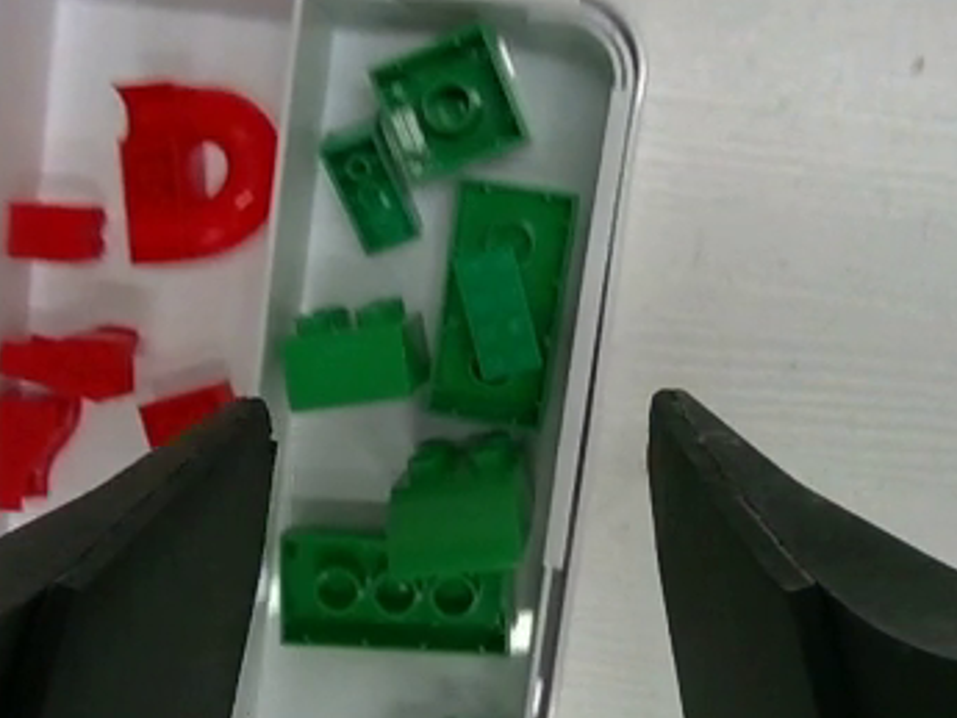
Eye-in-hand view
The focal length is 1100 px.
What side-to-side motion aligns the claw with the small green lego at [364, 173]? 28 mm to the left
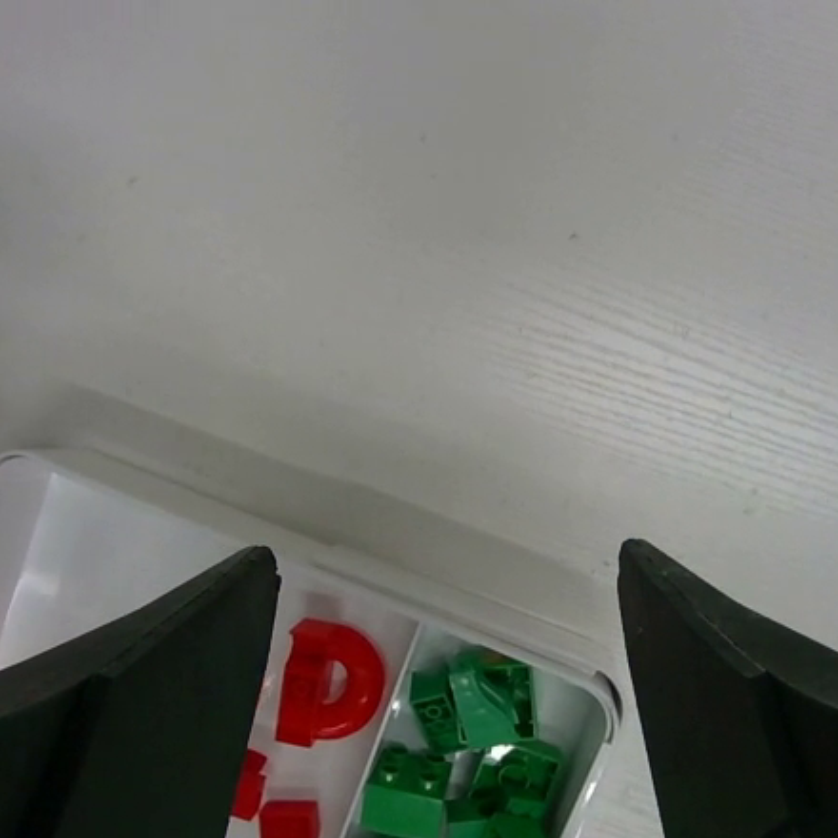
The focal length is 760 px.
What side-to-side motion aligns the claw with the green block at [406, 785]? 21 mm to the left
